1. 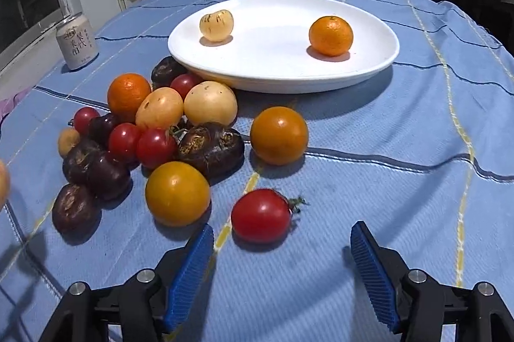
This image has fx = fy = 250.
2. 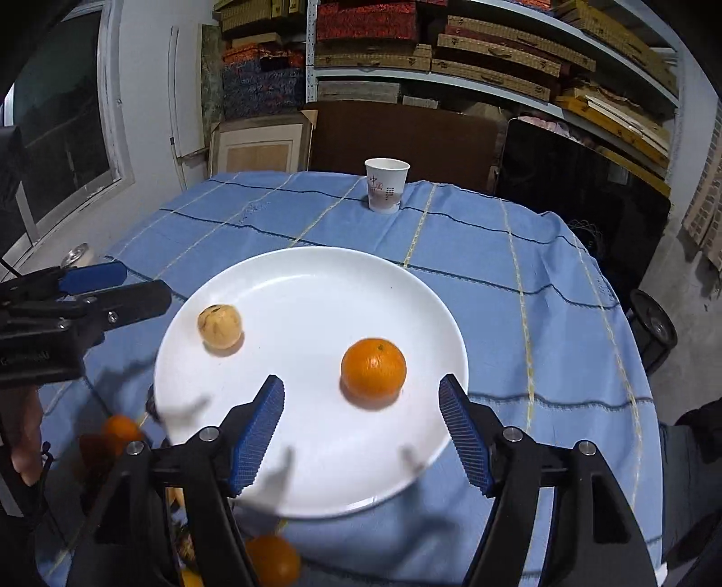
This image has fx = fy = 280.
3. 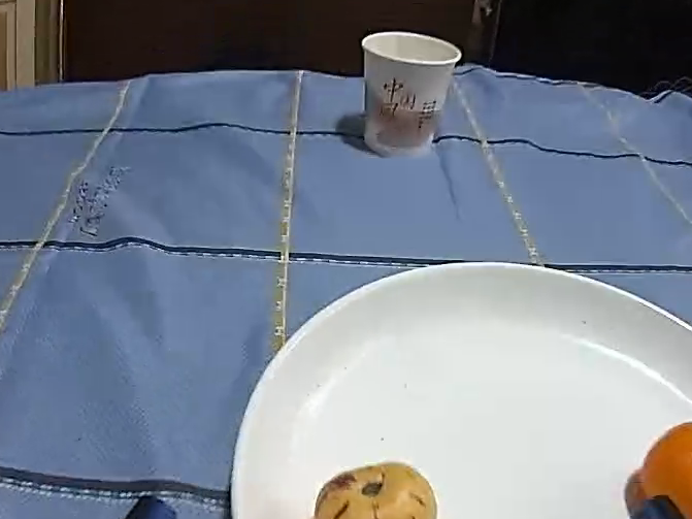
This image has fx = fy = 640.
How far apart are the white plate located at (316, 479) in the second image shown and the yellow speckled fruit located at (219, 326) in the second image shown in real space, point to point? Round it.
14 centimeters or so.
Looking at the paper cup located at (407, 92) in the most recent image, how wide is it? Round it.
Looks like 6 centimeters.
